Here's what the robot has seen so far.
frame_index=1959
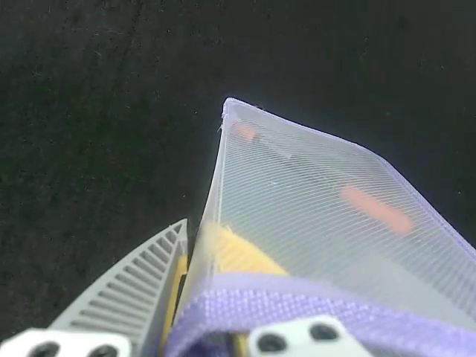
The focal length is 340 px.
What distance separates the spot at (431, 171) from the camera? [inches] 11
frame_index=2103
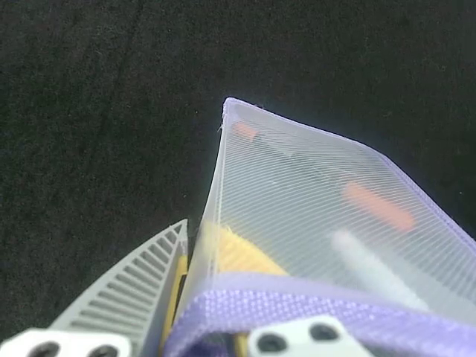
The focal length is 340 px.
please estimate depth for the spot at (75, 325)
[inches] 3
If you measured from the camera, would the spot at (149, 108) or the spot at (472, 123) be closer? spot at (149, 108)
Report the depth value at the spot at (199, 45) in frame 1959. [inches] 10
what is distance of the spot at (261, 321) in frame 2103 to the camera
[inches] 3
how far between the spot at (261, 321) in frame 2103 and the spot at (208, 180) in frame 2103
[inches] 7
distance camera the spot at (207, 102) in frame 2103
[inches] 10
